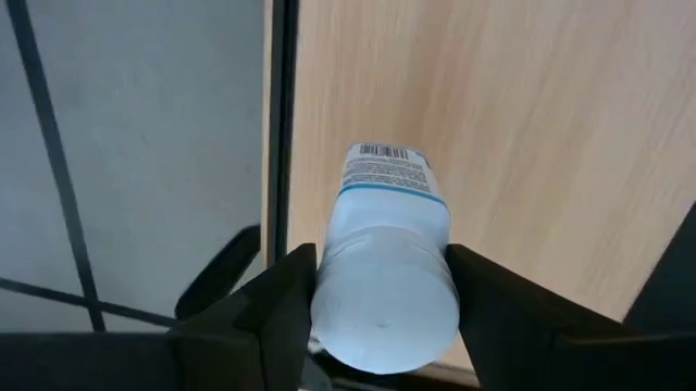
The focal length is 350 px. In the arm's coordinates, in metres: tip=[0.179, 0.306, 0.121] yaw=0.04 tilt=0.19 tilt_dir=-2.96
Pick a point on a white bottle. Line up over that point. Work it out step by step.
White bottle: pixel (385, 302)
Going straight down, the gripper lands at: (383, 260)
Offset right in the image ≈ 0.002 m
Offset up in the image ≈ 0.002 m
Image right, in the arm's axes = (cos(yaw), sin(yaw)) = (cos(0.04), sin(0.04)) = (0.999, 0.040)
Image up, in the arm's axes = (-sin(yaw), cos(yaw)) = (-0.040, 0.999)
Move = offset right × image right + offset up × image up = 0.002 × (0.999, 0.040) + 0.002 × (-0.040, 0.999) = (0.002, 0.002) m
New position = tip + move = (0.179, 0.306) + (0.002, 0.002) = (0.181, 0.308) m
Distance to move = √(0.002² + 0.002²) = 0.003 m
Lined up before moving (within 0.02 m)? 0.003 < 0.02, so yes
